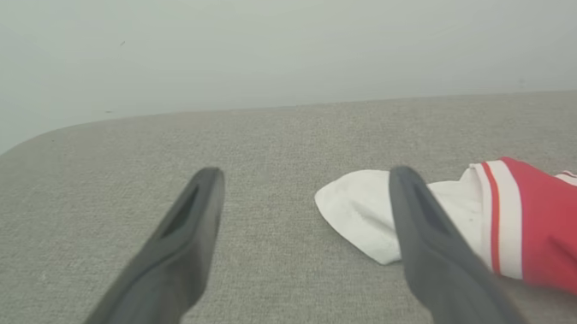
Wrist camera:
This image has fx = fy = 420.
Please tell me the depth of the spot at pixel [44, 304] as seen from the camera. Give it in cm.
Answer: Looks like 26.2 cm.
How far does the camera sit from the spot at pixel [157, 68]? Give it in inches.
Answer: I'd say 25.8 in.
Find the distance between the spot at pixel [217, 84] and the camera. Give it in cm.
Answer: It's 65.5 cm away.
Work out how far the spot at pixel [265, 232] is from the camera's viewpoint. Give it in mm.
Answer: 285 mm, roughly.
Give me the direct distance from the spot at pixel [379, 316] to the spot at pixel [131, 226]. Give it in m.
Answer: Roughly 0.188 m.
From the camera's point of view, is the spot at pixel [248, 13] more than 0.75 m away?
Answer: no
